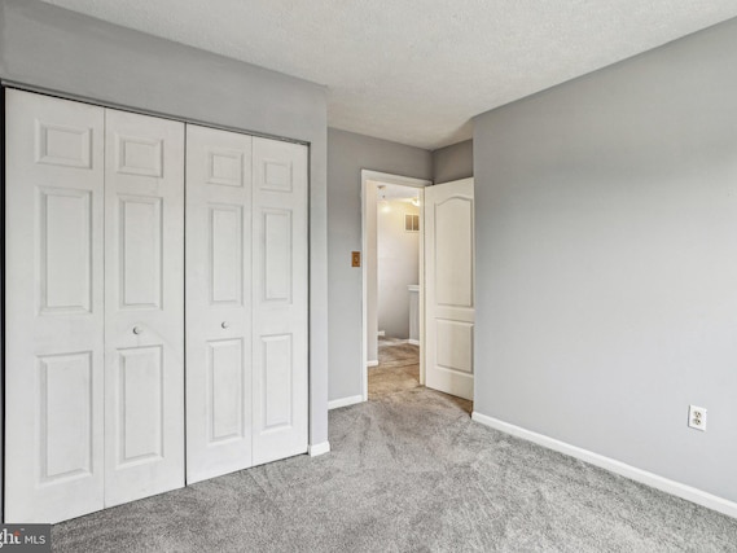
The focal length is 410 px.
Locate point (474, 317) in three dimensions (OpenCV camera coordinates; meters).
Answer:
(0.91, 0.35, 3.43)

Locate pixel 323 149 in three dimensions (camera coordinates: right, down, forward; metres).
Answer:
(-0.31, -0.87, 2.77)

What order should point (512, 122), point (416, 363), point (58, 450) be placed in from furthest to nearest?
point (416, 363), point (512, 122), point (58, 450)

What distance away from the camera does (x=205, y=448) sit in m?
2.38

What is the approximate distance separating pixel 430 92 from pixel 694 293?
6.73 feet

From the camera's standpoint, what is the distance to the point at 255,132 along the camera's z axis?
2.53 m

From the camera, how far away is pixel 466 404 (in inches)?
147

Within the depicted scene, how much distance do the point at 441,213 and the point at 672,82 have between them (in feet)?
7.03

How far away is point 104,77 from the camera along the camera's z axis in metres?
2.07

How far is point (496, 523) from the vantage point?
1969 mm

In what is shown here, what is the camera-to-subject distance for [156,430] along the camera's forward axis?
7.32 ft

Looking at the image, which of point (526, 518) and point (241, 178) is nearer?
point (526, 518)

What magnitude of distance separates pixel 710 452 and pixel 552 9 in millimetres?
2379

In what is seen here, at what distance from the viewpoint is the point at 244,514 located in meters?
2.06

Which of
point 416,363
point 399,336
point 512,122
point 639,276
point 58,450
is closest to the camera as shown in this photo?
point 58,450

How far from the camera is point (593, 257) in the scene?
2577mm

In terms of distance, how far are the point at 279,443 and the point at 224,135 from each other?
196 centimetres

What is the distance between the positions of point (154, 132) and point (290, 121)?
808 millimetres

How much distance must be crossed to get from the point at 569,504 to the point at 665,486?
603 mm

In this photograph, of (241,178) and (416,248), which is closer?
(241,178)

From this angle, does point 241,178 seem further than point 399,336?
No

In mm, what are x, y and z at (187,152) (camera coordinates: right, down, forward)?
(-1027, -706, 2320)

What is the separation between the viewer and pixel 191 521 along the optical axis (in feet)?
6.56
